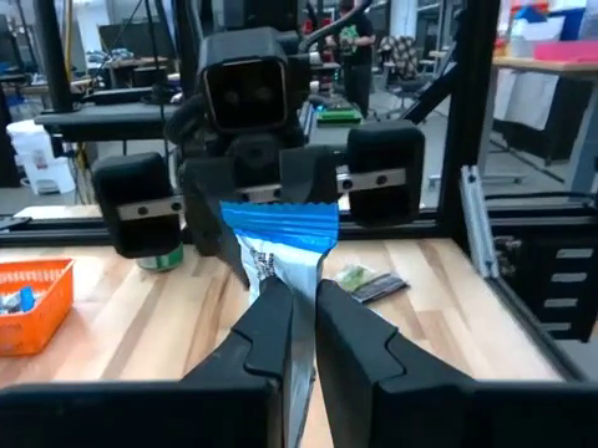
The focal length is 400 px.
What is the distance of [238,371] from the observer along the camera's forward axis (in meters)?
0.060

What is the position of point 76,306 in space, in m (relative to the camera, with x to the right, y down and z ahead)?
(-0.262, 0.098, 0.453)

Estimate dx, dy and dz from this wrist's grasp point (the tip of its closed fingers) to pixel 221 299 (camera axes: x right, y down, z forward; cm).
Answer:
(-9.3, 6.8, 35.7)

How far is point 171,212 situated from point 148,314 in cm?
25.3

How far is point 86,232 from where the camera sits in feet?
1.987

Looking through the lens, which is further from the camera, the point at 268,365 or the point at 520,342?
the point at 520,342

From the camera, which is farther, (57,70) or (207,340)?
(57,70)

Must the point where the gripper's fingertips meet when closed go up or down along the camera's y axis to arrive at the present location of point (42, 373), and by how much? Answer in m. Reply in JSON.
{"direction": "down", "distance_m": 0.121}

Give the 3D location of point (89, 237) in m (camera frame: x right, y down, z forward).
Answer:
(-0.325, 0.020, 0.598)

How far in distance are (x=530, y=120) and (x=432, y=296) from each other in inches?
149.69

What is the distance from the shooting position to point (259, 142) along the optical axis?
0.231m

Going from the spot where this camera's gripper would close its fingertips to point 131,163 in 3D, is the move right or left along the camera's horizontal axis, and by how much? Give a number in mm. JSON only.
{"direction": "left", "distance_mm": 94}

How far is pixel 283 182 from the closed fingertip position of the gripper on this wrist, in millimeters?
109

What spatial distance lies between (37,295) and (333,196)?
15.71 inches

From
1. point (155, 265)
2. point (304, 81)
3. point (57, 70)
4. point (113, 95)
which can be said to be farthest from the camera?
point (113, 95)

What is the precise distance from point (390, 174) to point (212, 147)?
0.104 metres

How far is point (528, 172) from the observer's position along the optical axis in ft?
11.414

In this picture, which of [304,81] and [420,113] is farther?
[420,113]

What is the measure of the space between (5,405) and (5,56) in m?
4.775

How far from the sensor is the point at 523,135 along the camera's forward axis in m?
3.749

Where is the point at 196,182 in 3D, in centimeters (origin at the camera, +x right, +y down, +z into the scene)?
(-5.4, -2.2, 20.7)

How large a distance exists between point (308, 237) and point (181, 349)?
33.5 cm

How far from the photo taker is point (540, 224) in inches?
23.80

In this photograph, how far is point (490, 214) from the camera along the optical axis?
25.53 inches

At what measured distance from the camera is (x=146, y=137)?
923 millimetres

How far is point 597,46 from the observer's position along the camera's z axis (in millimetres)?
1747

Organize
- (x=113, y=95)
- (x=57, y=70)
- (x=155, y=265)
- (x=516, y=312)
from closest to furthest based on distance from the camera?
(x=516, y=312), (x=155, y=265), (x=57, y=70), (x=113, y=95)
